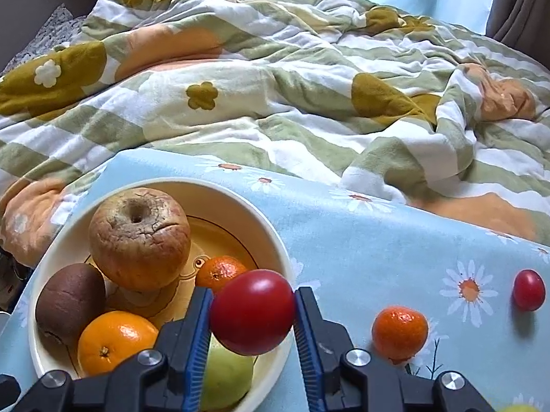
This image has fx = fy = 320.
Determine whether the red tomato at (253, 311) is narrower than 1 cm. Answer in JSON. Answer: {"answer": false}
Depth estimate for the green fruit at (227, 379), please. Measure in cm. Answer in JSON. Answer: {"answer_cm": 15.2}
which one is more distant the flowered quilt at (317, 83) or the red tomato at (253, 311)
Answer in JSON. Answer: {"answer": "flowered quilt"}
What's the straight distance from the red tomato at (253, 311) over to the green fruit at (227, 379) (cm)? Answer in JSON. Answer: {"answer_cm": 7.2}
